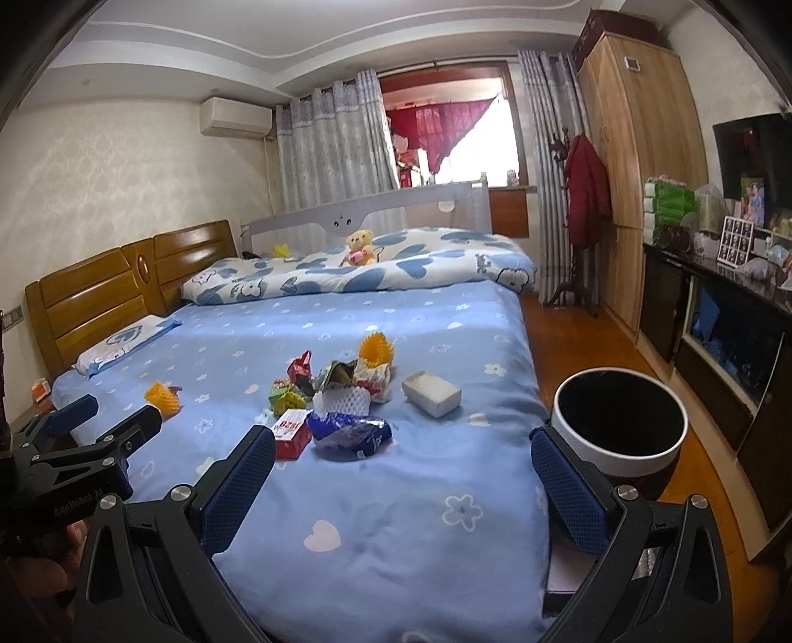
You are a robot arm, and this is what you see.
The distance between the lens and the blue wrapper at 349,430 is 34.6 cm.
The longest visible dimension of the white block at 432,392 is 8.7 cm.
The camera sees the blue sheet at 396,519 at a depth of 26.2 cm.
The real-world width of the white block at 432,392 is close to 5.3 cm.
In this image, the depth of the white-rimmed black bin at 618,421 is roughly 38.5 cm.
